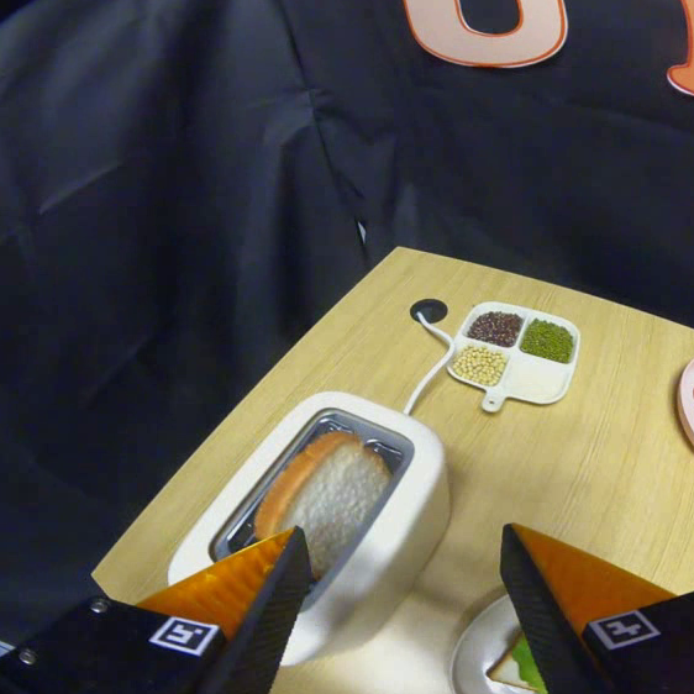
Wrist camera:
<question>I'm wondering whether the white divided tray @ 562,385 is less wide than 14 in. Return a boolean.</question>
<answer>True</answer>
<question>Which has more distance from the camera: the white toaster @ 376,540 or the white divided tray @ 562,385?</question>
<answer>The white divided tray.</answer>
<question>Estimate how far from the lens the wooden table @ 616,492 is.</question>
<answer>About 14.4 in.</answer>
